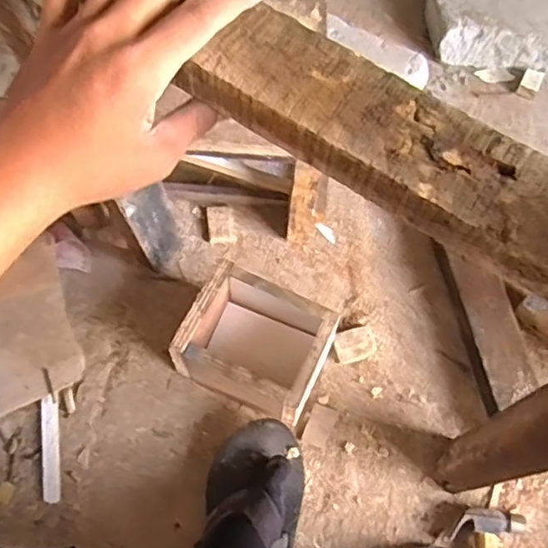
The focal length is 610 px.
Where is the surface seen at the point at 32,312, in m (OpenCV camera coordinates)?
(-0.308, 0.050, 0.792)

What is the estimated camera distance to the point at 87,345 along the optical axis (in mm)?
787

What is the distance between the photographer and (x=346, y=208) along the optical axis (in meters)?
0.869

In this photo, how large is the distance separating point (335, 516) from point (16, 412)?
0.406 metres

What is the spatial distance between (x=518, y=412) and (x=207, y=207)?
51.2 centimetres

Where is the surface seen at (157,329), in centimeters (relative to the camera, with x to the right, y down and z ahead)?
(-15.2, 7.3, 80.2)

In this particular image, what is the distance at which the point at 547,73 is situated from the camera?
958 millimetres

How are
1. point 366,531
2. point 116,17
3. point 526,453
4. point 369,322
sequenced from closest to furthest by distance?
point 116,17 → point 526,453 → point 366,531 → point 369,322

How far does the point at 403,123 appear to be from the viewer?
29.6 cm

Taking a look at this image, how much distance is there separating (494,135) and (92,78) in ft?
0.628

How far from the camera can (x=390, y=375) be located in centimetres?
77.4

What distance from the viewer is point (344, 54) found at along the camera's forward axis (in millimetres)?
313

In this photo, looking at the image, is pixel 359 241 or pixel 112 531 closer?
pixel 112 531

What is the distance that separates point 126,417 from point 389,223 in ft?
1.433

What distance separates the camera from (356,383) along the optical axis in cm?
76.5

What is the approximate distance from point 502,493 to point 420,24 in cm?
74.5

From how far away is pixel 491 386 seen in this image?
0.728 m

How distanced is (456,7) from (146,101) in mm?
809

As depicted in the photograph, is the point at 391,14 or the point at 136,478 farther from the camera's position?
the point at 391,14

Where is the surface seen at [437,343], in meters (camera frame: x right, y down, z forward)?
(0.215, 0.092, 0.790)

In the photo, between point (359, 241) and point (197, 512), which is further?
point (359, 241)

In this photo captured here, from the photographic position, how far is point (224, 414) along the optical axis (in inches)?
29.49

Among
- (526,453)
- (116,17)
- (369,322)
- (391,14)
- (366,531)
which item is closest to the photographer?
(116,17)
